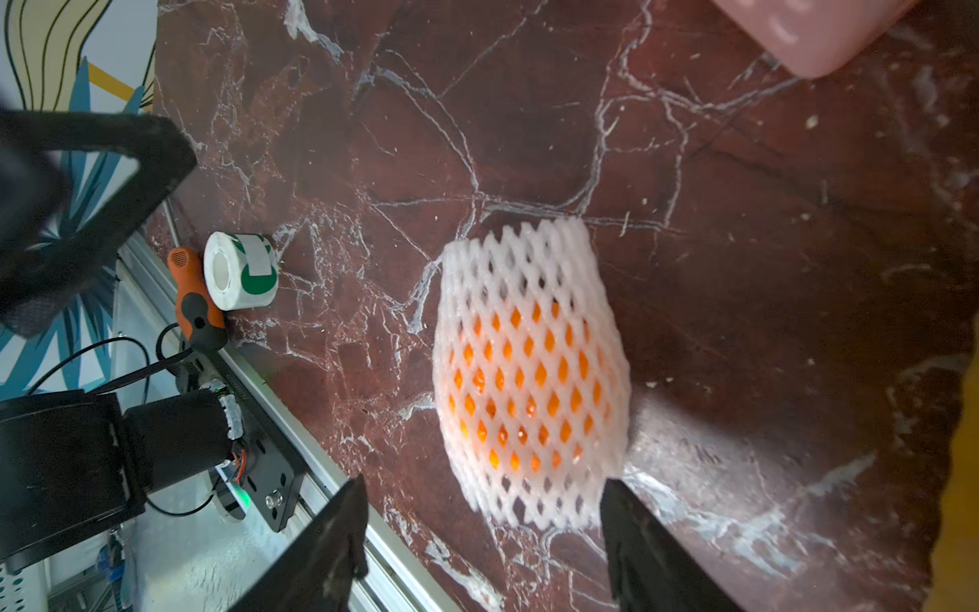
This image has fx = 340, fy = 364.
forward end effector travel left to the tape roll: 16.4 cm
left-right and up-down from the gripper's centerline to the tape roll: Left by 17.1 cm and up by 0.6 cm
